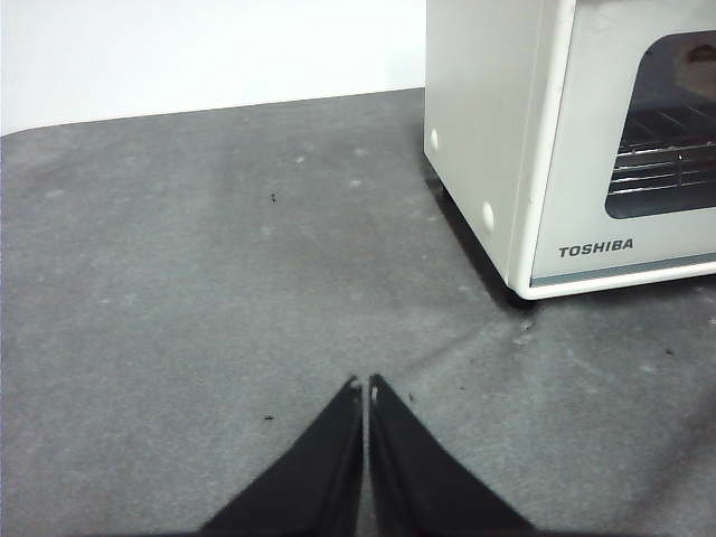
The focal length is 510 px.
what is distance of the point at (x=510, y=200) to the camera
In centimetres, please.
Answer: approximately 26.1 cm
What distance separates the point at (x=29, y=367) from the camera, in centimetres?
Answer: approximately 29.4 cm
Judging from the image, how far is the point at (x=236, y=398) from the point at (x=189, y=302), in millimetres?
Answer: approximately 97 mm
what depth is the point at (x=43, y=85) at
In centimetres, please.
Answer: approximately 61.6 cm
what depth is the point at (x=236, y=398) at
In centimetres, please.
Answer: approximately 26.7 cm
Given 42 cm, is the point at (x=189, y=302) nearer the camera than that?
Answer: yes
